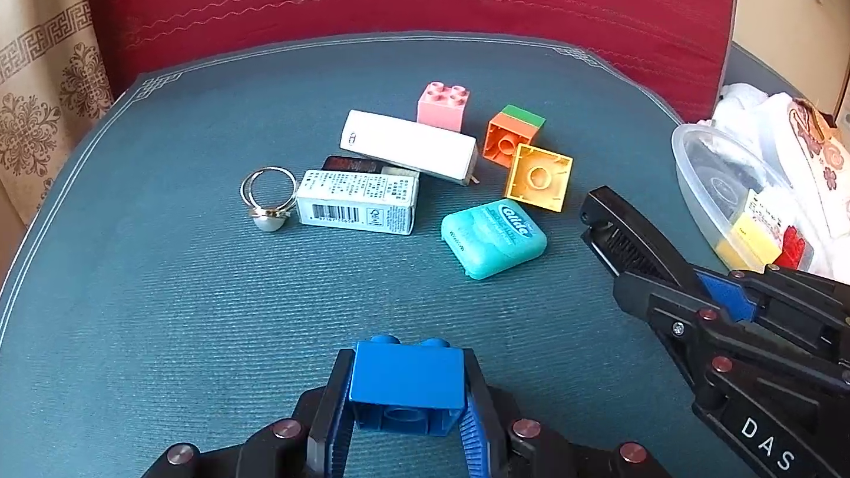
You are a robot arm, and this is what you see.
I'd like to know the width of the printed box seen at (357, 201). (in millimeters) 32 millimeters
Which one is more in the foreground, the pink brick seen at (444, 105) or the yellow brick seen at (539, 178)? the yellow brick
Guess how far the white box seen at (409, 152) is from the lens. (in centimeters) 19.6 centimeters
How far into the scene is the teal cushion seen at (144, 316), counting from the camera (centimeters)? 16.1 centimeters
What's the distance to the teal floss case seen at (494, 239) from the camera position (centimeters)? 18.1 centimeters
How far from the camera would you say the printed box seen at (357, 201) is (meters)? 0.186 meters
